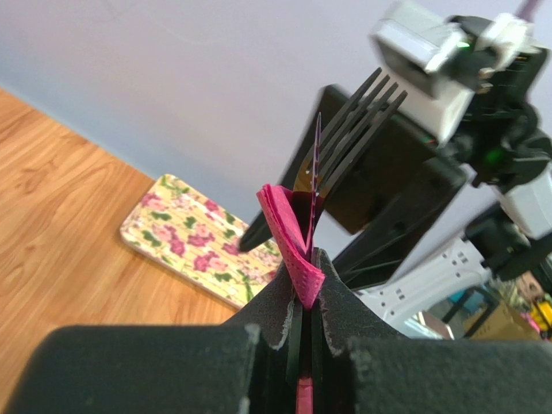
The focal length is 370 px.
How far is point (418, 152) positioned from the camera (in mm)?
208

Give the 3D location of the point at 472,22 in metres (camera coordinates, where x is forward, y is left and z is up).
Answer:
(0.176, -0.097, 0.091)

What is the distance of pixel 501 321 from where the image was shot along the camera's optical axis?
2.961 metres

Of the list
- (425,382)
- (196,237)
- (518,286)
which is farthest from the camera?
(518,286)

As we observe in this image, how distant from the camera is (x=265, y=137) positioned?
2.428 ft

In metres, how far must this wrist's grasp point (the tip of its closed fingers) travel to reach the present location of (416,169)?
0.104

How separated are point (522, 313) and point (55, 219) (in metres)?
4.054

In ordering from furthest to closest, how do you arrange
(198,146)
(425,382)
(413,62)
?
(198,146) → (413,62) → (425,382)

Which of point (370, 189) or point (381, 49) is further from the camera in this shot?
point (370, 189)

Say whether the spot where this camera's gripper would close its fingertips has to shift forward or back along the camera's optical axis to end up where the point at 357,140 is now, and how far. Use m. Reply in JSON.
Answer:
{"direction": "forward", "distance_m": 0.069}

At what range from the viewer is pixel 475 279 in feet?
1.621

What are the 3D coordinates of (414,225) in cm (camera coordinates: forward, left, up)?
(20.7, -8.0, -1.0)

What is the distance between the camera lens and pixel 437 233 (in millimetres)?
826

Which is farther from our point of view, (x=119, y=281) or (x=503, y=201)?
(x=119, y=281)

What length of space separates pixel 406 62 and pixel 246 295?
0.544m

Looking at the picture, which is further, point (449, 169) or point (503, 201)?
point (503, 201)

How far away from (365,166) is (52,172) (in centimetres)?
53.0

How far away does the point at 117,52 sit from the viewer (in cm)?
66.7

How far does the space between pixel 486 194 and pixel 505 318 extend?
279.6cm

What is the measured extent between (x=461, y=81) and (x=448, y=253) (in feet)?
1.301

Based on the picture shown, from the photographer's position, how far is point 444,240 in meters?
0.832

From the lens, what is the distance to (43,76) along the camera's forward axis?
690 mm

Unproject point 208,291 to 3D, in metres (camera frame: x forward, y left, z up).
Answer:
(0.615, 0.108, -0.137)

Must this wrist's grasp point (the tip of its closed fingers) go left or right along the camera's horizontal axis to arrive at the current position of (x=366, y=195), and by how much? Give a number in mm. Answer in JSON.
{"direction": "right", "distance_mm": 49}

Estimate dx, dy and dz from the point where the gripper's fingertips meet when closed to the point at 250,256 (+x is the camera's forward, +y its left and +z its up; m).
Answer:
(0.595, 0.060, -0.078)

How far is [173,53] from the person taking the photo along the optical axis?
2.185ft

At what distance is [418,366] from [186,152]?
30.03 inches
